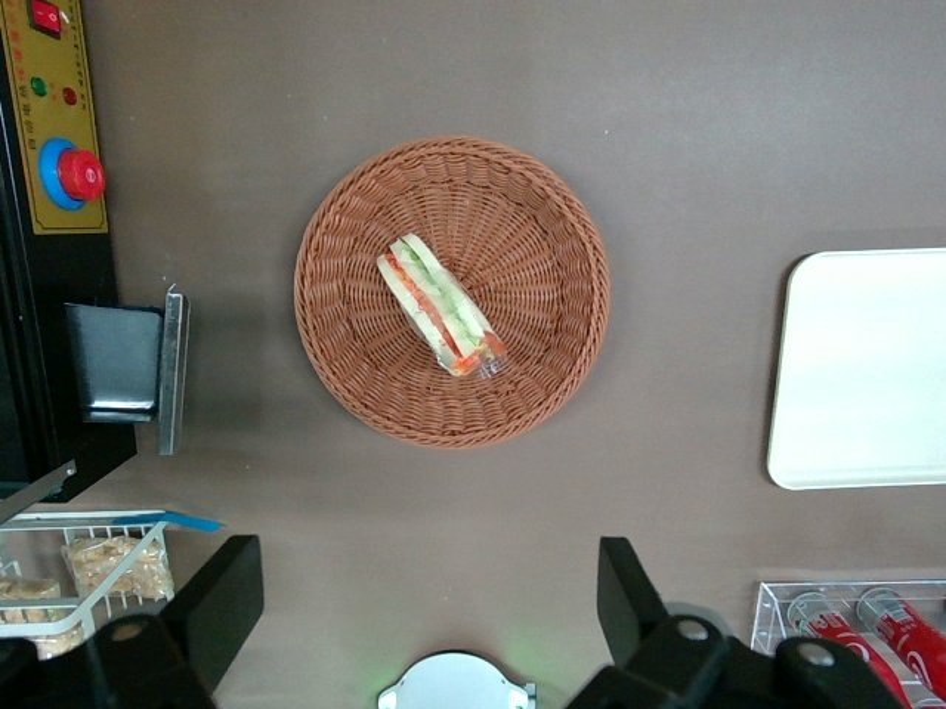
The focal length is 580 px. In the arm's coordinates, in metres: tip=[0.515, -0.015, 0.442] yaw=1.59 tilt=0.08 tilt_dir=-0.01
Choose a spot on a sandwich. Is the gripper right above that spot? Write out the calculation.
Sandwich: at (438, 305)
Going straight down, the gripper lands at: (460, 329)
Gap right in the image ≈ -0.020 m
Gap up in the image ≈ 0.018 m
Image right, in the arm's axes = (cos(yaw), sin(yaw)) = (cos(1.59), sin(1.59)) = (-0.019, 1.000)
Image up, in the arm's axes = (-sin(yaw), cos(yaw)) = (-1.000, -0.019)
Move = gap right · image right + gap up · image up = -0.020 · (-0.019, 1.000) + 0.018 · (-1.000, -0.019) = (-0.018, -0.020) m
New position = tip + move = (0.515, -0.015) + (-0.018, -0.020) = (0.497, -0.035) m
Length of the move = √((-0.018)² + (-0.020)²) = 0.027 m
Lined up (within 0.02 m)? 0.027 ≥ 0.02, so no
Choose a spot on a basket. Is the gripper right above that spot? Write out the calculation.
Basket: at (569, 253)
Going straight down, the gripper lands at: (460, 329)
Gap right in the image ≈ 0.102 m
Gap up in the image ≈ 0.057 m
Image right, in the arm's axes = (cos(yaw), sin(yaw)) = (cos(1.59), sin(1.59)) = (-0.019, 1.000)
Image up, in the arm's axes = (-sin(yaw), cos(yaw)) = (-1.000, -0.019)
Move = gap right · image right + gap up · image up = 0.102 · (-0.019, 1.000) + 0.057 · (-1.000, -0.019) = (-0.059, 0.101) m
New position = tip + move = (0.515, -0.015) + (-0.059, 0.101) = (0.456, 0.086) m
Length of the move = √((-0.059)² + 0.101²) = 0.117 m
Lined up (within 0.02 m)? 0.117 ≥ 0.02, so no
